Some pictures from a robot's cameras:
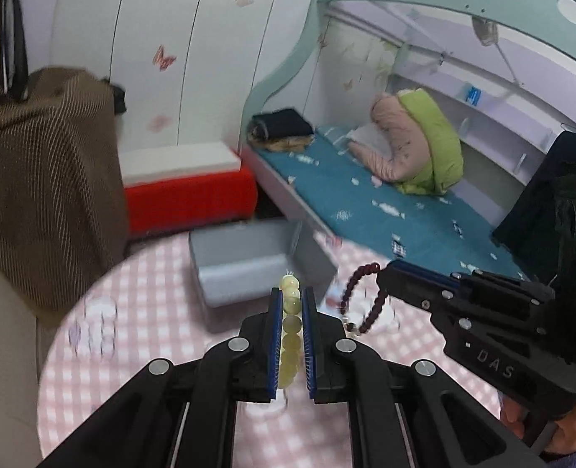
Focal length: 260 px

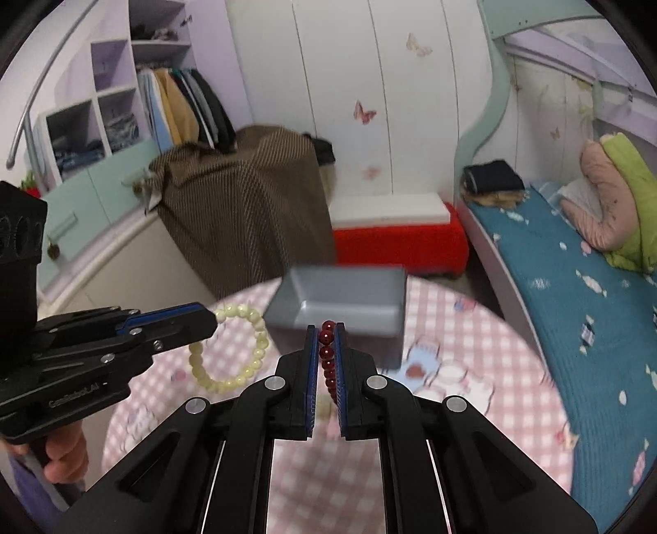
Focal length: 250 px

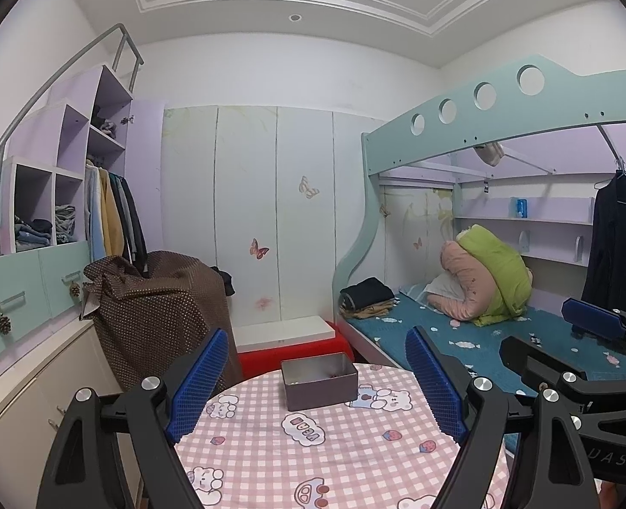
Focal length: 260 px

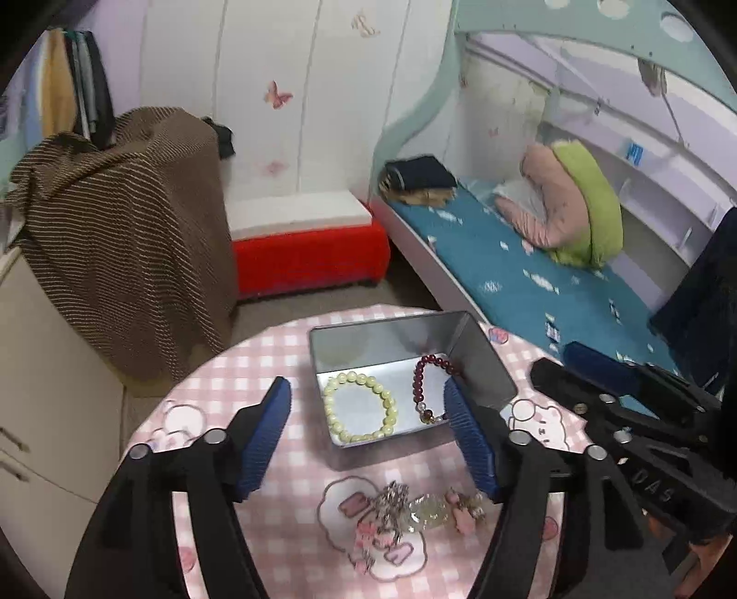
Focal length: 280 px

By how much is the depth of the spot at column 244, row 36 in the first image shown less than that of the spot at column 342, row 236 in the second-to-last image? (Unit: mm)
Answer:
774 millimeters
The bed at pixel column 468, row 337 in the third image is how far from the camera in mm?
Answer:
1207 millimeters
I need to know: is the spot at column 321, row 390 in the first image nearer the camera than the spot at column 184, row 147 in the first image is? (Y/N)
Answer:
Y
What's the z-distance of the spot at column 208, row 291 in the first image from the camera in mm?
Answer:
297 millimeters
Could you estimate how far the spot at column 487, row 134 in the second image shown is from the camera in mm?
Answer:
1049 millimeters
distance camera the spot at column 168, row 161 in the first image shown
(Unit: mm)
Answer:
1169 millimeters
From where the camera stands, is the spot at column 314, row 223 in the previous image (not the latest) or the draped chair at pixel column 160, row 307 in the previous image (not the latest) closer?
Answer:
the draped chair at pixel column 160, row 307 in the previous image (not the latest)
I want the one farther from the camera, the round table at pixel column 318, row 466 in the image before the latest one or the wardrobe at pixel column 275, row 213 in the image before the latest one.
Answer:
the wardrobe
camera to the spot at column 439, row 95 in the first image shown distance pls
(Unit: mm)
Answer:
1424 millimeters
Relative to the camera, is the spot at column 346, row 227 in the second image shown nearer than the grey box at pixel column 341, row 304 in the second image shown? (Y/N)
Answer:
N
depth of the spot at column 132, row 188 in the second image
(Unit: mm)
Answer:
755 millimeters
